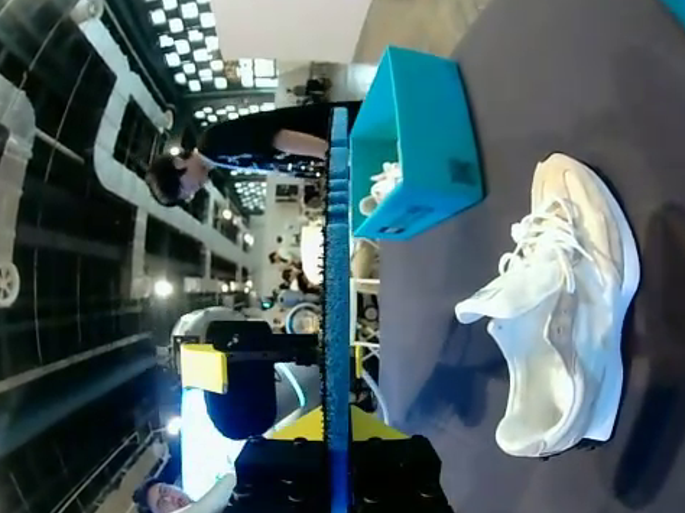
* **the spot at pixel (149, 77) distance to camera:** 5.02 m
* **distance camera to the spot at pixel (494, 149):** 0.40 m
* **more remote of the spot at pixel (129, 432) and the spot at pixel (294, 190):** The spot at pixel (294, 190)
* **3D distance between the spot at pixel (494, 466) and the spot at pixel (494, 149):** 0.48 m
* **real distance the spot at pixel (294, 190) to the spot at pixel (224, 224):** 2.02 m
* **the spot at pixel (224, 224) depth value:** 7.53 m
